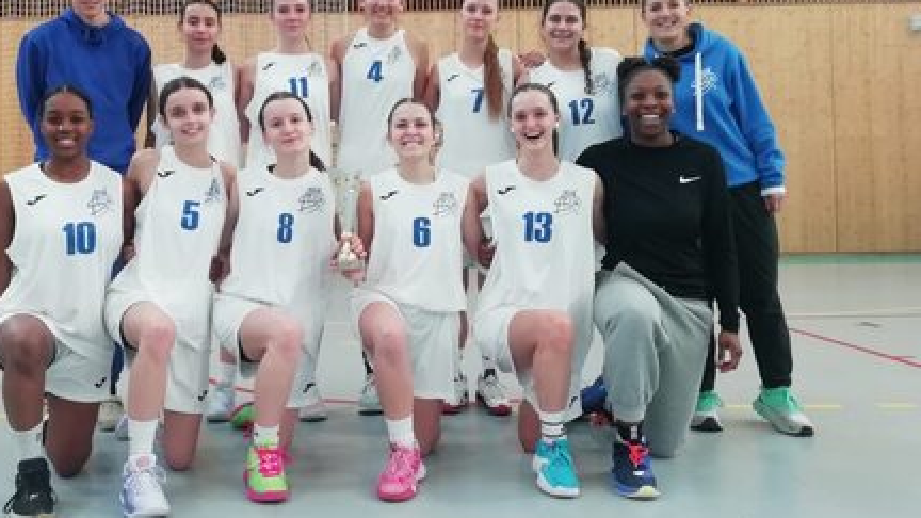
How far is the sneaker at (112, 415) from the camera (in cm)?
379.7
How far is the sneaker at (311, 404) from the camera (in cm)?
393.1
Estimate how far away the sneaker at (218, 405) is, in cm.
400.4
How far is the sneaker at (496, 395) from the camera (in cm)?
402.7
